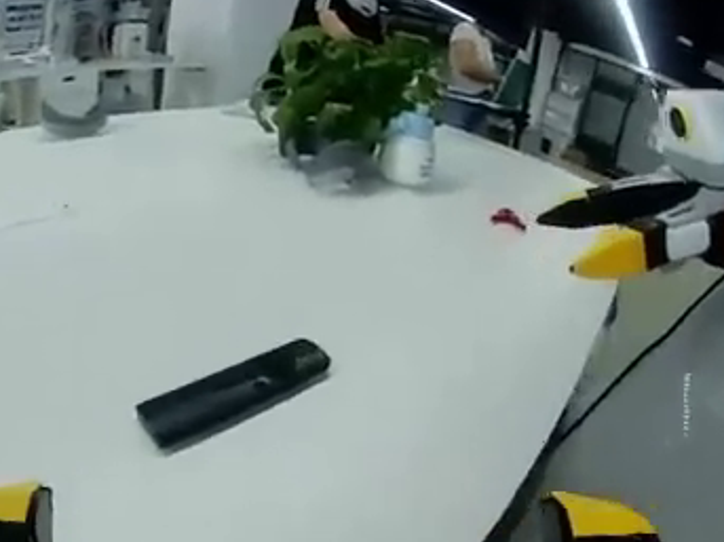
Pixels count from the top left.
Say the depth of the black remote control. Round it. Approximately 0.30 meters.
Can I get the width of the black remote control? Round it. Close to 0.04 meters.
Any idea how far the potted plant at (336, 91) is from the black remote control at (233, 395)? Round it. Roughly 0.63 meters in a straight line.
